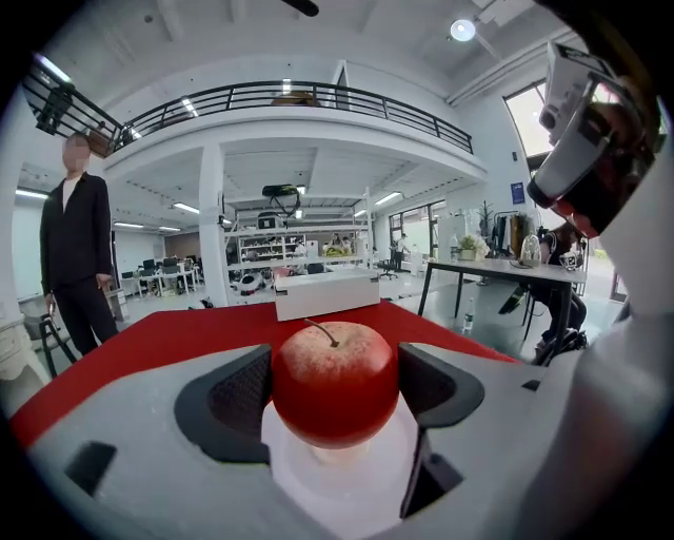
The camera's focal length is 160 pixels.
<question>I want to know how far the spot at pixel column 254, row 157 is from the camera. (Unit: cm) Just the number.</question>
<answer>233.9</answer>
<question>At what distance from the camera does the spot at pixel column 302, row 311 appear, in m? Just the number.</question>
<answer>0.332</answer>
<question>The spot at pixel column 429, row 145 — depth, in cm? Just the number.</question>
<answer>216.7</answer>
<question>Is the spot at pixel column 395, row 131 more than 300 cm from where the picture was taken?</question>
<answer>No</answer>
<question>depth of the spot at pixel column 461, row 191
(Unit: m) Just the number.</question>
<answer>3.460</answer>
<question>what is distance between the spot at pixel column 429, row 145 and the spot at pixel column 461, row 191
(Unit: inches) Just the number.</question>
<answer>86.6</answer>
